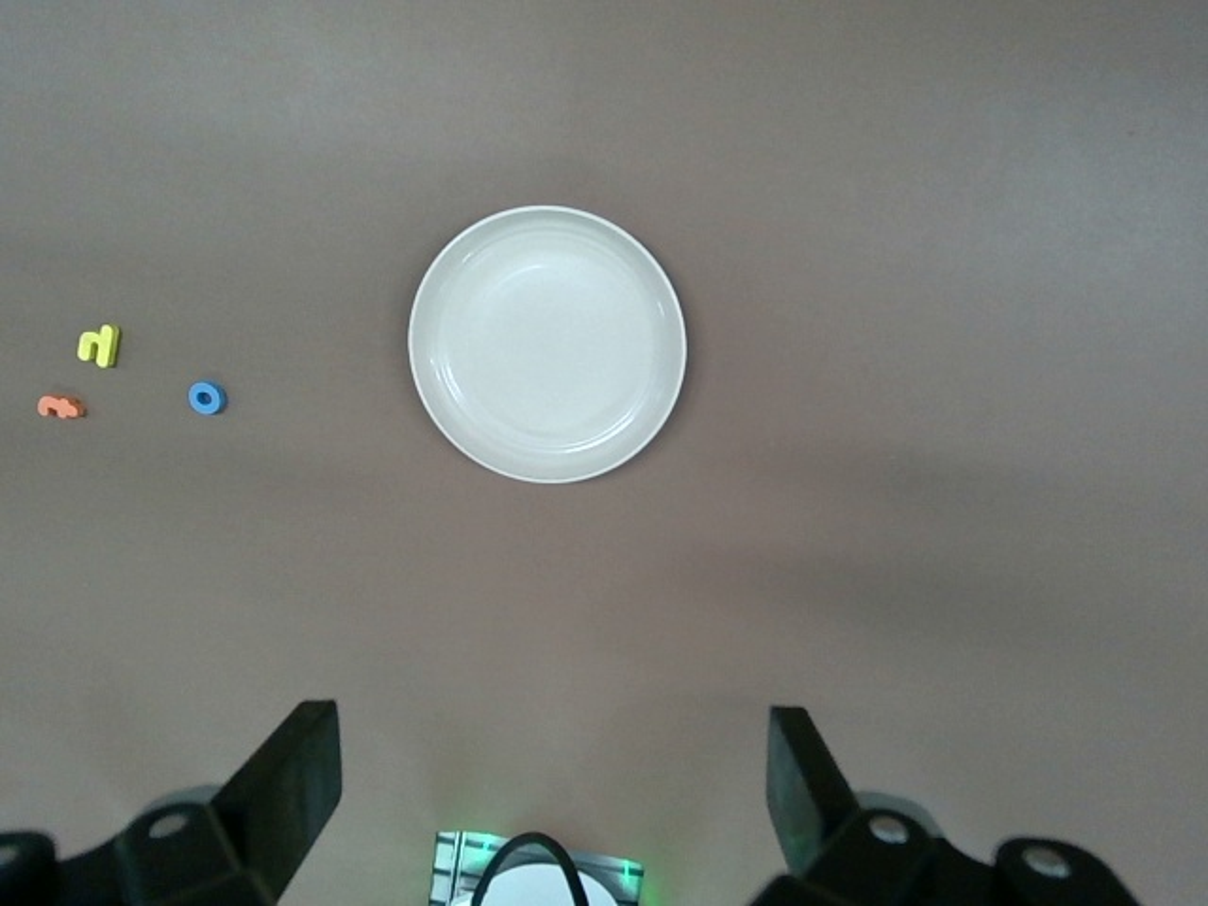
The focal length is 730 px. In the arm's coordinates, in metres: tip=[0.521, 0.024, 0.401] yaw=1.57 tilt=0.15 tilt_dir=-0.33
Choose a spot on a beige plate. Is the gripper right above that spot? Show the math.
Beige plate: at (550, 344)
Where the gripper would land: (615, 397)
Gap right in the image: about -0.048 m
Gap up in the image: about 0.040 m
Image right, in the arm's axes = (cos(yaw), sin(yaw)) = (cos(1.57), sin(1.57)) = (0.001, 1.000)
Image up, in the arm's axes = (-sin(yaw), cos(yaw)) = (-1.000, 0.001)
Move = gap right * image right + gap up * image up = -0.048 * (0.001, 1.000) + 0.040 * (-1.000, 0.001) = (-0.040, -0.048) m
New position = tip + move = (0.521, 0.024) + (-0.040, -0.048) = (0.481, -0.024) m
Distance to move = sqrt((-0.040)^2 + (-0.048)^2) = 0.062 m
Lined up (within 0.02 m)? 0.062 >= 0.02, so no
